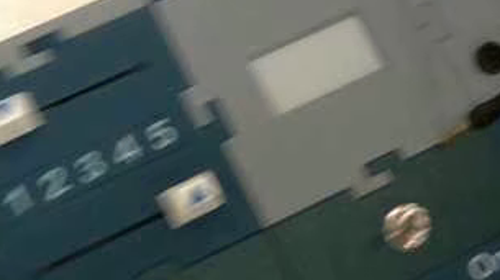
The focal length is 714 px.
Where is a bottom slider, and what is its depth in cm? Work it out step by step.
Pixel: (192, 200)
Edges: (164, 213), (219, 185)
Span in pixels = √((219 - 164)² + (213 - 185)²) = 62 px
Physical span ≈ 2.4 cm
Distance = focal length × physical span / span in pixels = 714 × 2.4 / 62 = 27.6 cm
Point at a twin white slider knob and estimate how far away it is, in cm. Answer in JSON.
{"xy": [2, 118], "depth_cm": 25.9}
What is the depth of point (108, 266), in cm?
26.4
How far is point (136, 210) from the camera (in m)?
0.27
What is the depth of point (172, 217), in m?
0.26
